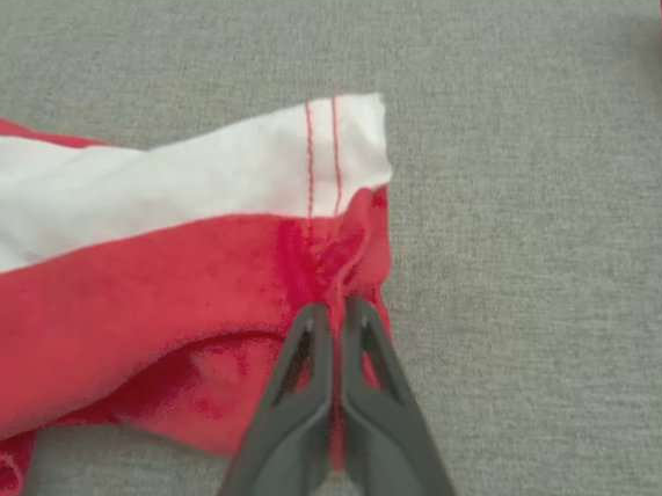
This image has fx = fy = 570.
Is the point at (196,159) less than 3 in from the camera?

nope

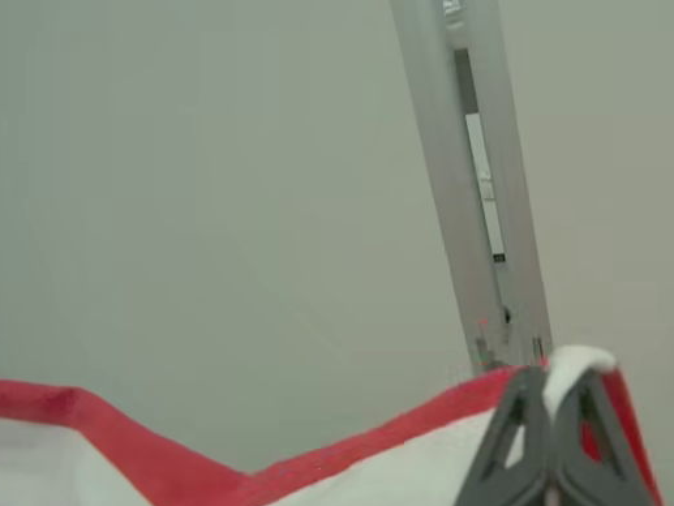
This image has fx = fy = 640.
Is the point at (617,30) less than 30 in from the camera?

yep

